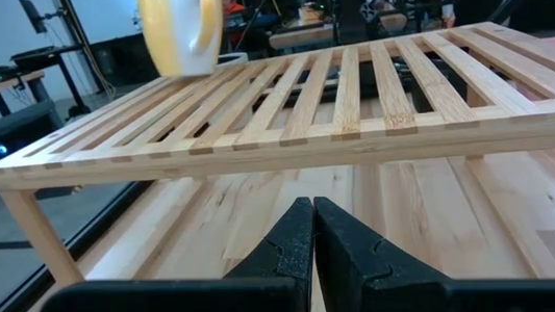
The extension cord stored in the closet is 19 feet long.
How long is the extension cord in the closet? 19 feet
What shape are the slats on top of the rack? They are long, flat and narrow, like thin rectangular strips.
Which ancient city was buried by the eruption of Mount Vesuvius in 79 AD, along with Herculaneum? Pompeii
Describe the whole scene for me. A slatted wooden rack stands on a light wooden surface, with a yellow and white mug on top of it towards the left. Black gripper fingers reach in from the bottom of the view. Behind the rack is a cluttered room with dark equipment and a pale wall.
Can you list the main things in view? A slatted wooden rack, a wooden surface under it, a yellow and white mug, black gripper fingers, and some dark equipment in the background.
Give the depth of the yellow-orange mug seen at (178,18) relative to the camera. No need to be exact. The camera is 33 cm from the yellow-orange mug seen at (178,18).
